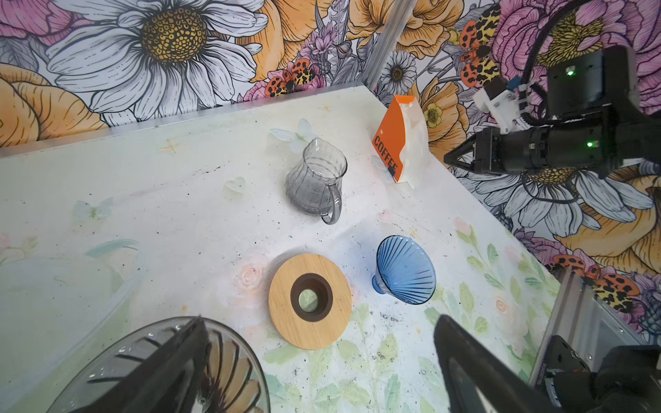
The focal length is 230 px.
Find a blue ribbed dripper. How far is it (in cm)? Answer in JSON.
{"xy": [406, 270], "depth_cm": 37.7}
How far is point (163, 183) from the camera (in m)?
0.380
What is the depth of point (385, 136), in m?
0.544
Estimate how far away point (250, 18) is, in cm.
43.7
